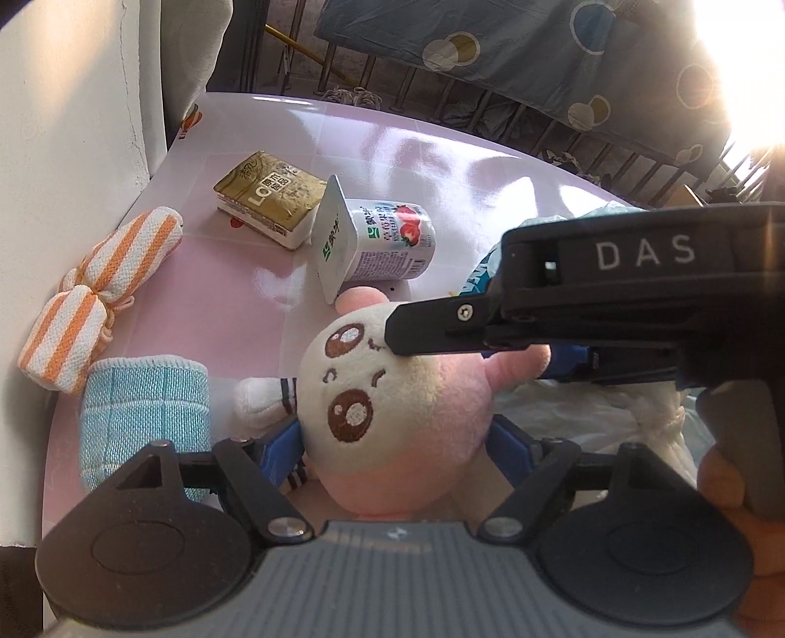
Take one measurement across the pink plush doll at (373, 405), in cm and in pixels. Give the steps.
True size ≈ 7.3 cm
Edge pixels: (296, 379), (483, 442)
Size in pixels = √((483 − 296)² + (442 − 379)²) = 197 px
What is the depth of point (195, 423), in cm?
15.1
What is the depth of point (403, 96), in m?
1.196
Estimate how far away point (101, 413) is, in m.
0.125
